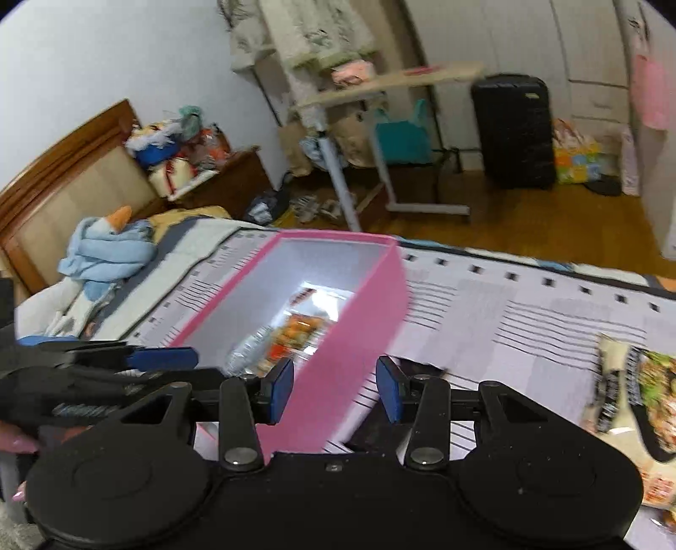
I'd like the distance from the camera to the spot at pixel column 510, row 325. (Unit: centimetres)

Approx. 33.3 cm.

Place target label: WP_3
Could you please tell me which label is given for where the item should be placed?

The label given for the placement is WP_3.

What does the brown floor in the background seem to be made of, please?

Wood or wood-look flooring

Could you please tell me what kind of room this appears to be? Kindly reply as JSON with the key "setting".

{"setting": "bedroom"}

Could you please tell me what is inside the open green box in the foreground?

The open box is actually pink, and it holds what look like clear plastic packages, one with orange contents.

